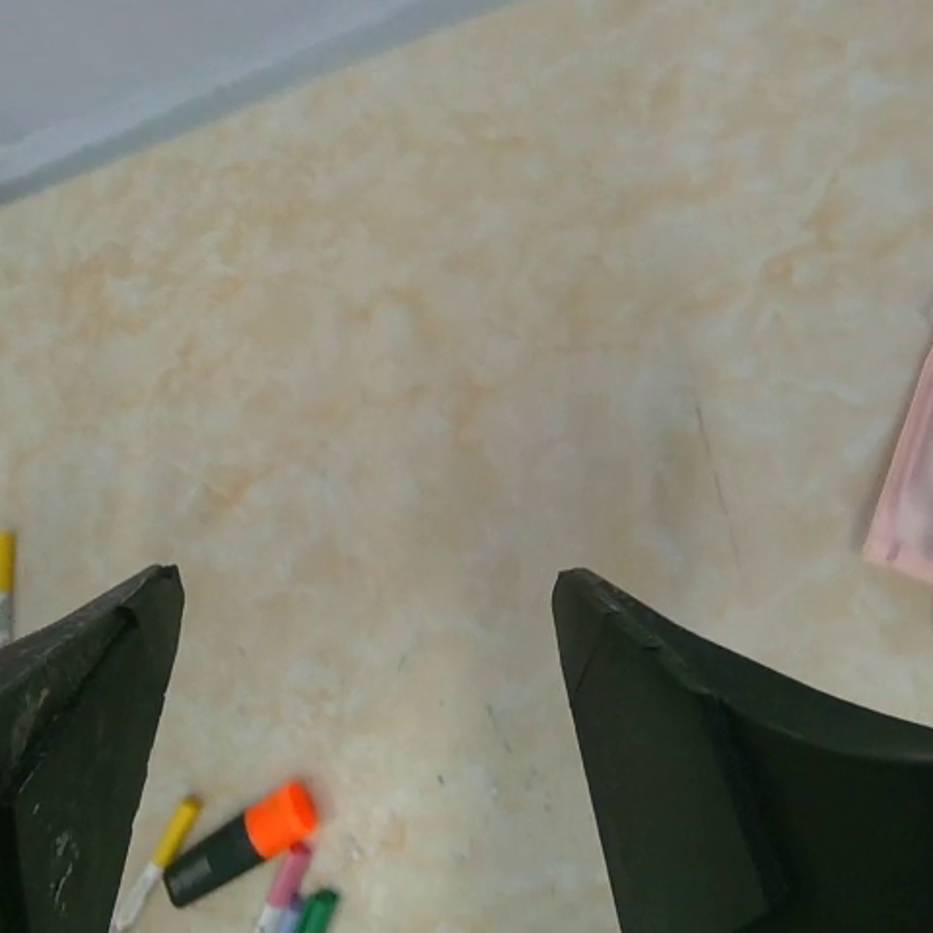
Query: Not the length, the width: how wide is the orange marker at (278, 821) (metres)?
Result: 0.024 metres.
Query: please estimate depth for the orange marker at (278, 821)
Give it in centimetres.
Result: 37.9 centimetres.
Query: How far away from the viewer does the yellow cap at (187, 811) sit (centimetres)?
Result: 41.9 centimetres.
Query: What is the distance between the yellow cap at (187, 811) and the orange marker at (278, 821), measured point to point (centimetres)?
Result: 7.0 centimetres.
